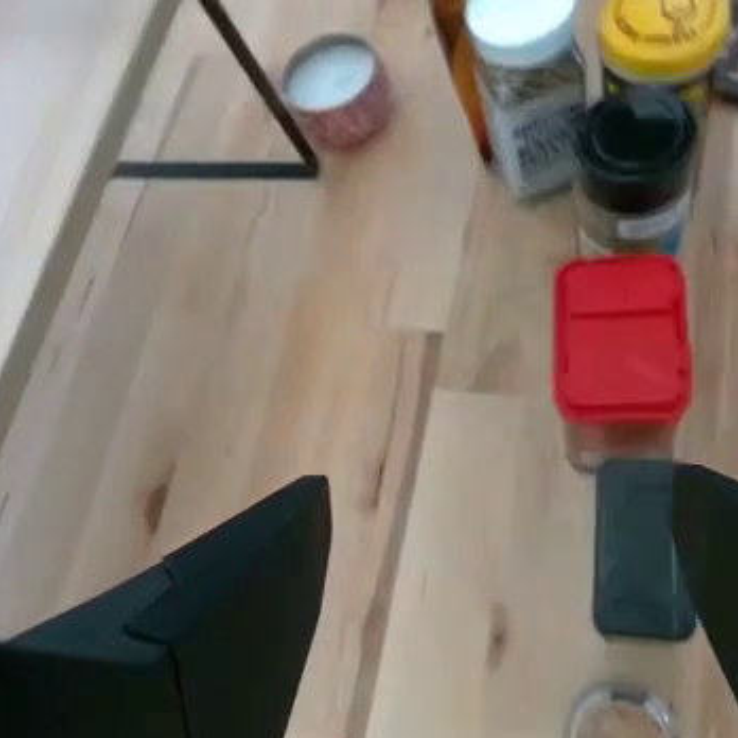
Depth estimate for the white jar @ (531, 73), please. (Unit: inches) 11.4 in
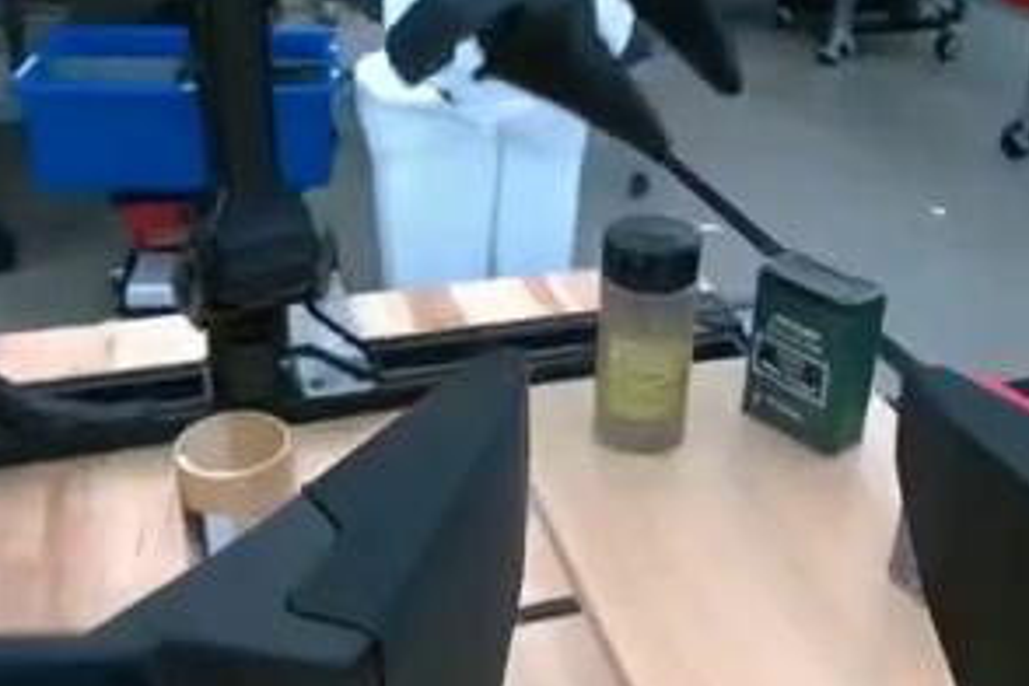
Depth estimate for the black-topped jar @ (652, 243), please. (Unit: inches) 19.8 in
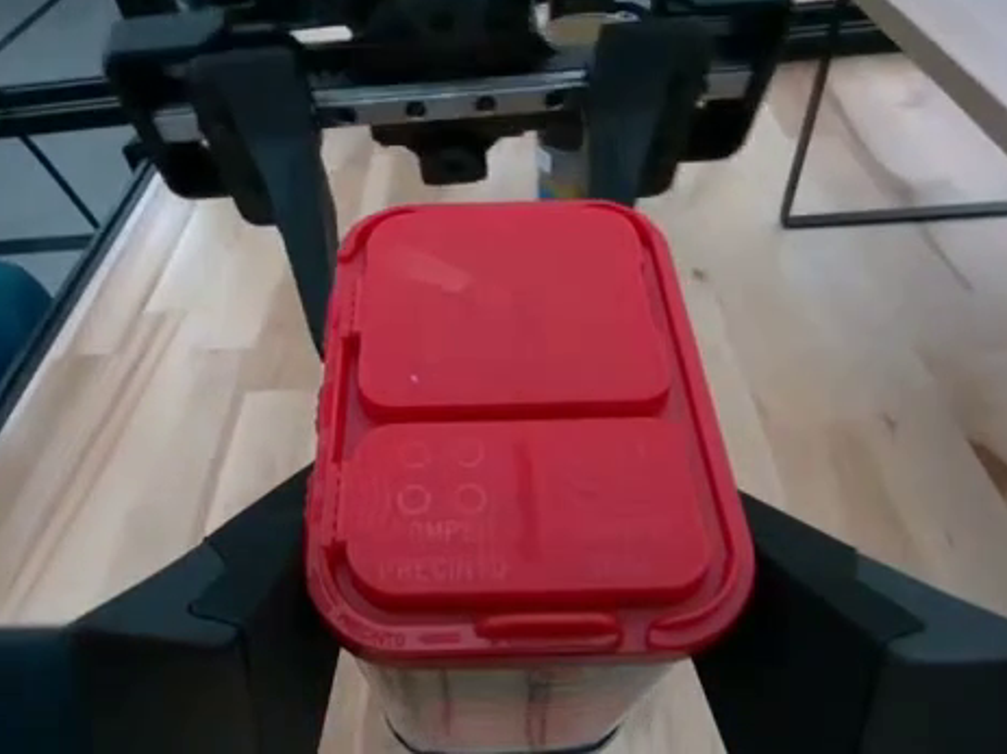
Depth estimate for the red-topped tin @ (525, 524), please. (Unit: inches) 2.9 in
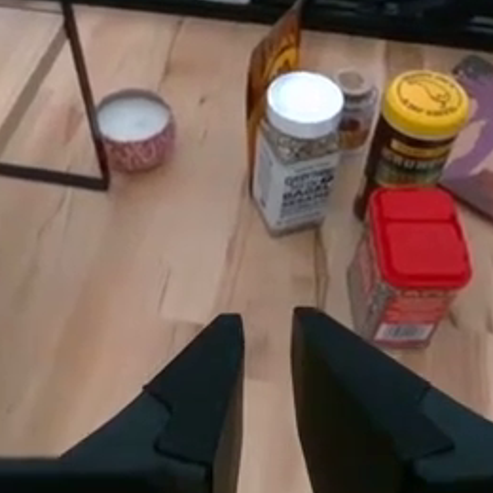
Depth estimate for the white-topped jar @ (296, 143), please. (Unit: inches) 14.3 in
